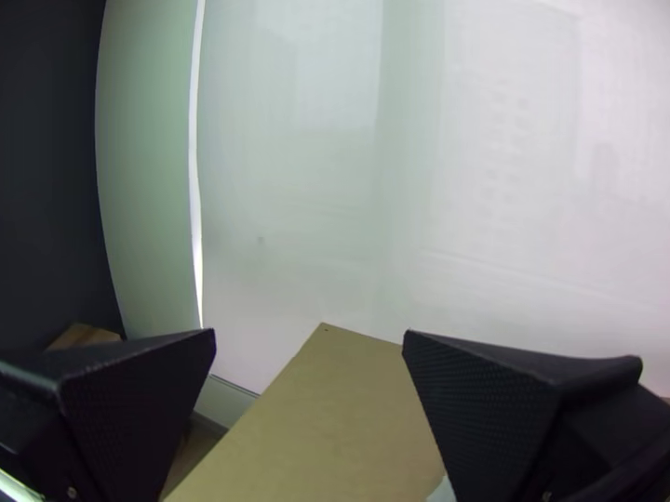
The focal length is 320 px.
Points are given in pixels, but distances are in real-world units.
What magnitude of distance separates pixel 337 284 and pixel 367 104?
40.7 centimetres

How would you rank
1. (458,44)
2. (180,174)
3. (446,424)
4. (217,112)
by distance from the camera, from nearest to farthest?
(446,424), (458,44), (217,112), (180,174)

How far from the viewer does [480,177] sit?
56.8 centimetres

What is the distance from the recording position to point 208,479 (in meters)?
0.35

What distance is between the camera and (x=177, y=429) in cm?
7.0

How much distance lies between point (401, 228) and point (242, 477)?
1.784 ft

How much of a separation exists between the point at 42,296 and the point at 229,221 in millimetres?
833

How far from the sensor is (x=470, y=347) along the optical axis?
0.243ft

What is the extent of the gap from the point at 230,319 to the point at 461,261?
66.3cm

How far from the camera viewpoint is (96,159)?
0.98 m

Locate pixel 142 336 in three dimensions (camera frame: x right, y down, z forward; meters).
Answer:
(-0.828, 0.373, 1.183)

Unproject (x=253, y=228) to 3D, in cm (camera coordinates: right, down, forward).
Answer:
(-20.2, -5.7, 78.5)

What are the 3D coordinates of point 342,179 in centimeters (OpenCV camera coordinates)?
(1.8, -15.0, 66.9)

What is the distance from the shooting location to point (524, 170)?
531mm

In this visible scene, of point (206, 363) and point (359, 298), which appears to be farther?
point (359, 298)

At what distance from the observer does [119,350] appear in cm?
5.8

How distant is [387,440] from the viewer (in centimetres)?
45.9

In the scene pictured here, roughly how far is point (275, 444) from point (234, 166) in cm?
62.8

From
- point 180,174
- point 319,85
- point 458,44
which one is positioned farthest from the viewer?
point 180,174

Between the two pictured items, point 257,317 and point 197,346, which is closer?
point 197,346

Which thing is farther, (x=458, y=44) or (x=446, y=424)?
(x=458, y=44)

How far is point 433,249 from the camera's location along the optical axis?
2.118ft

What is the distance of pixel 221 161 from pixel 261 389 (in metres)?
0.71
